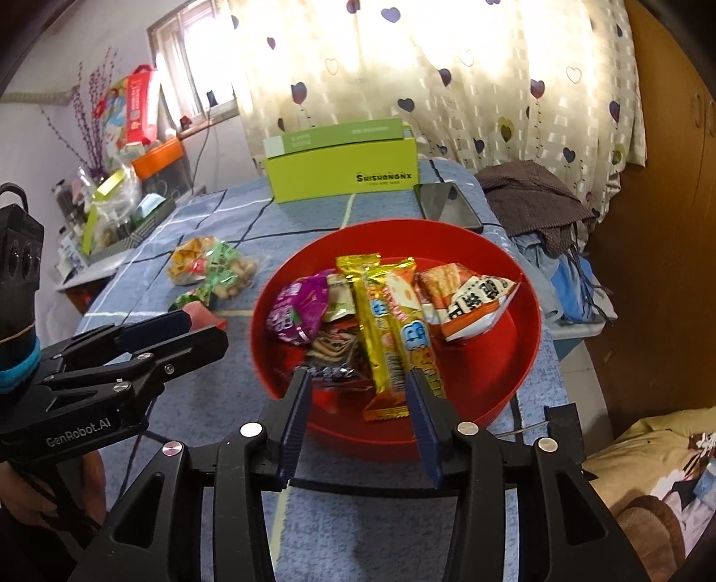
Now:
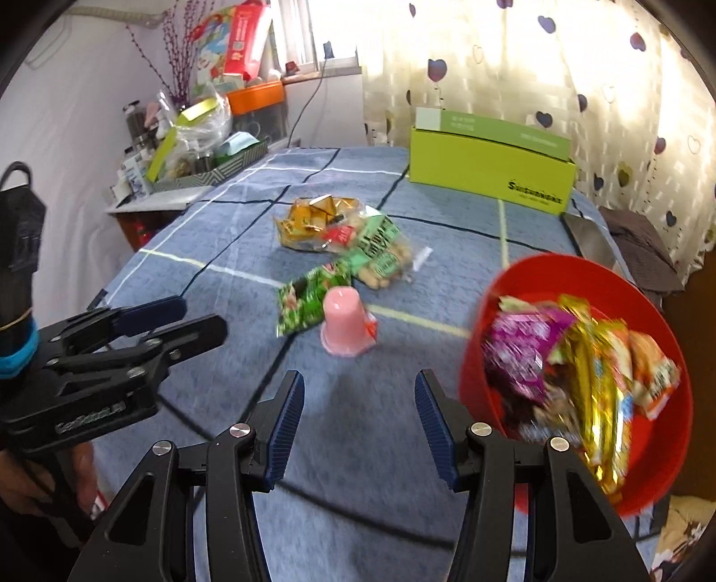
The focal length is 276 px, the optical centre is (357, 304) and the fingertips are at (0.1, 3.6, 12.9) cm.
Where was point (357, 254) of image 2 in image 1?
[215, 277]
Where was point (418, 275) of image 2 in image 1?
[259, 279]
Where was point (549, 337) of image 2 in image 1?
[300, 292]
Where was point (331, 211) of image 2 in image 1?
[198, 250]
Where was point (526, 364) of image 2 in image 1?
[285, 318]
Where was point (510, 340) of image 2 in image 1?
[279, 305]
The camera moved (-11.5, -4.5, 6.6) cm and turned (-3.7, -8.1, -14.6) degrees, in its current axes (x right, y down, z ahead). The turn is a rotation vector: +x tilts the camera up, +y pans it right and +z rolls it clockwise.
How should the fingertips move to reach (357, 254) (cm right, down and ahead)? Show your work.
Same point in image 1: (215, 277)
Lens distortion: too large to triangulate
Depth: about 24.9 cm
Right of the camera = (x - centre x) * depth / focal length = (357 - 357) * 24.9 / 276 = 0.0 cm
Down from the camera = (y - centre y) * depth / focal length = (254 - 304) * 24.9 / 276 = -4.5 cm
From the fingertips = (right, down, depth) - fingertips = (0.0, -4.5, 24.9) - (0.1, 3.6, 12.9) = (-0.1, -8.1, 12.0) cm
Between the fingers? no
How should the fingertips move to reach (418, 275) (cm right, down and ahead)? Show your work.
Same point in image 1: (259, 279)
Lens distortion: small
Without the rotation = (259, 279) rotated by (3.7, 8.1, 14.6) degrees = (311, 244)
Parallax in x = 311 - 418 = -107 px
Pixels from centre = 311 - 357 = -46 px
Depth = (focal length * move right - pixels from centre * move ahead) / parallax = (276 * (-11.5) - (-46) * 6.6) / (-107) = (-3174 - (-303.6)) / (-107) = -2870.4 / (-107) = 26.8 cm
Right of the camera: about 6.1 cm
Down from the camera: about -2.9 cm
From the fingertips = (right, down, depth) - fingertips = (6.1, -2.9, 26.8) - (0.1, 3.6, 12.9) = (6.0, -6.5, 13.9) cm
Between the fingers? no
